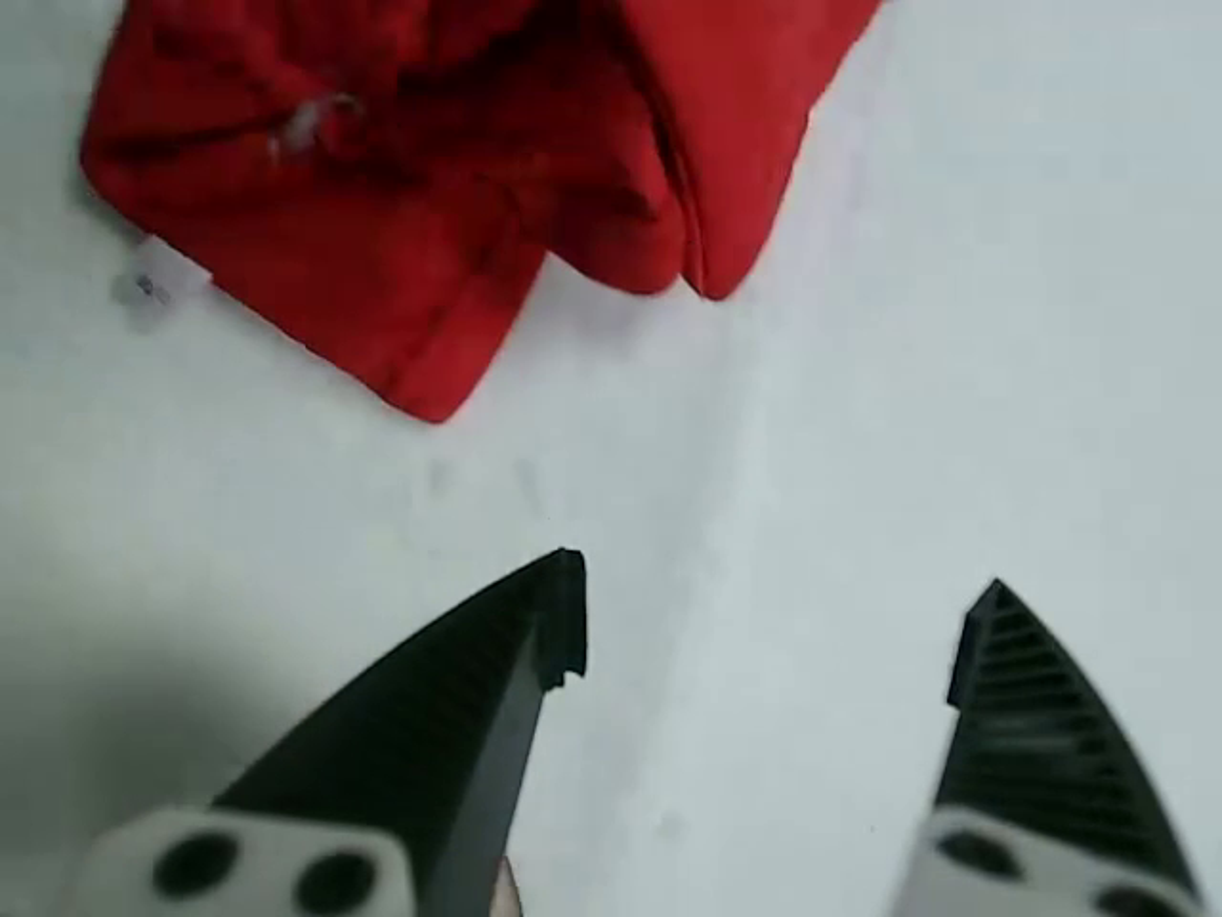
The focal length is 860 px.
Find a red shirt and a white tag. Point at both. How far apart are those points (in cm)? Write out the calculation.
Red shirt: pixel (478, 151), depth ~ 19.4 cm
White tag: pixel (144, 287), depth ~ 20.8 cm
Gap in the image plane ~ 8.7 cm
Depth gap = 20.8 - 19.4 = 1.4 cm
Distance = sqrt(gap in the image plane**2 + depth gap**2) = sqrt(8.7**2 + 1.4**2) = 8.8 cm
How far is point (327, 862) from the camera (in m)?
0.07
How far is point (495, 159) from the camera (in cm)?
19.0
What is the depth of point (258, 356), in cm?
21.4
